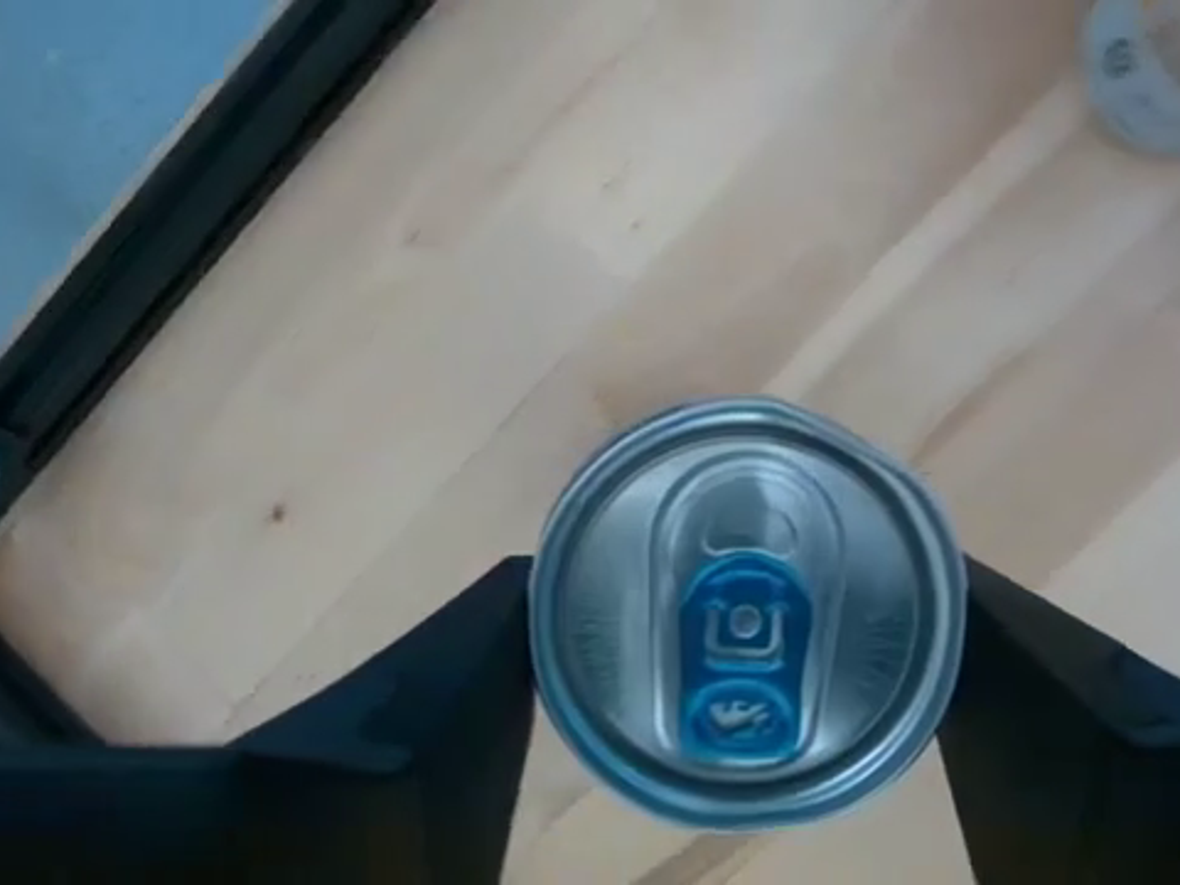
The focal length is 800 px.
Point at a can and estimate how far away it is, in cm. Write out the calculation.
Location: (751, 569)
Opposite edges: (532, 614), (962, 614)
Size in pixels = 962 - 532 = 430 px
Actual size ≈ 4.5 cm
Depth = focal length · actual size / size in pixels = 800 · 4.5 / 430 = 8.4 cm
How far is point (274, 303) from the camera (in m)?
0.233
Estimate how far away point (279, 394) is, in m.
0.234
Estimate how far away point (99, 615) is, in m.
0.245
